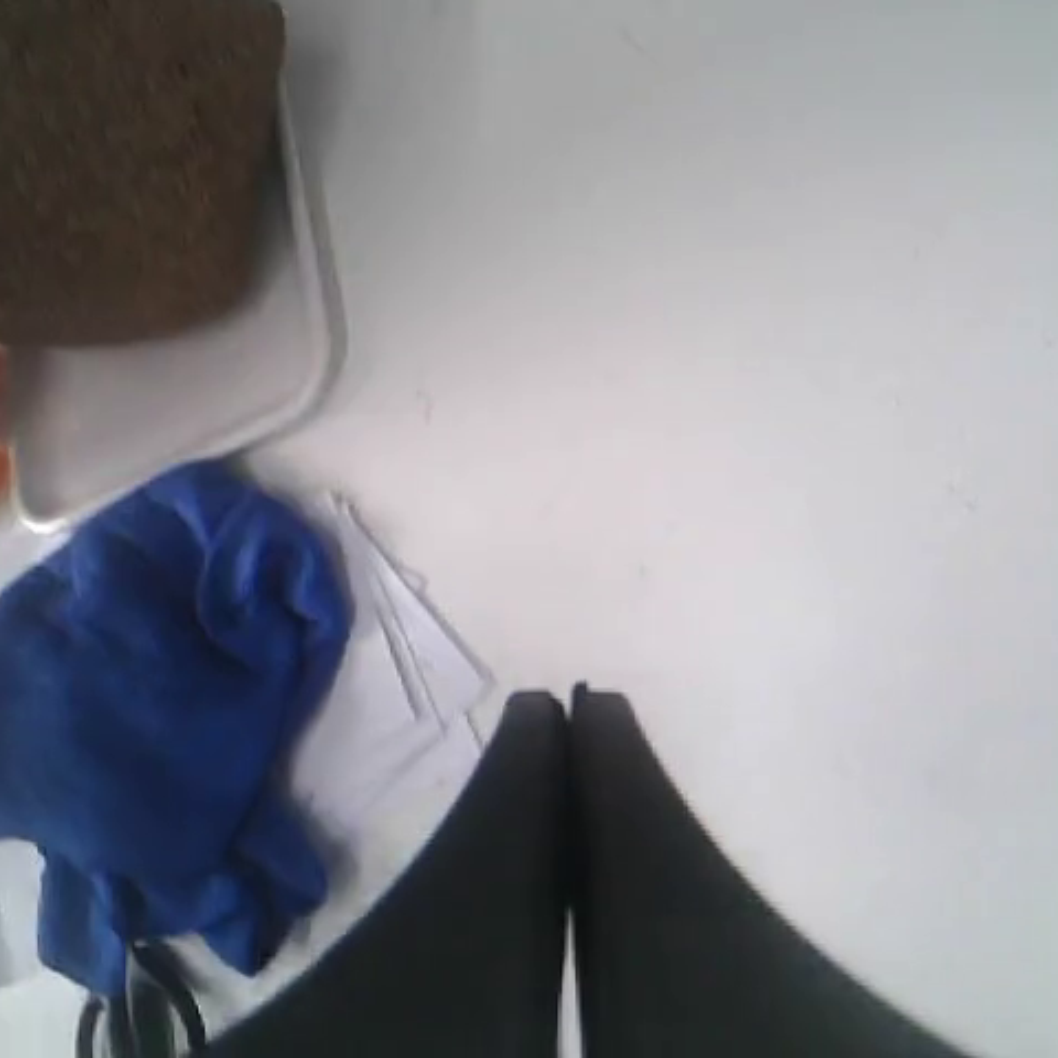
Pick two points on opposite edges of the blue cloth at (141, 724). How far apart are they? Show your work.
Real span ≈ 21.0 cm
Edge pixels: (117, 992), (164, 476)
Apparent span = √((164 − 117)² + (992 − 476)²) = 518 px
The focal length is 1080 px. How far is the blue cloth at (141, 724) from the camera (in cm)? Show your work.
Distance from the camera = focal length × real span ÷ apparent span = 1080 × 21.0 ÷ 518 = 43.8 cm
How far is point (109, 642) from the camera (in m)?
0.434
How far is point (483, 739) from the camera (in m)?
0.399
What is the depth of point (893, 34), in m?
0.376
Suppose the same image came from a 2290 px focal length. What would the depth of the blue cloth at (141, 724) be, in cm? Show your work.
Distance from the camera = focal length × real span ÷ apparent span = 2290 × 21.0 ÷ 518 = 92.8 cm
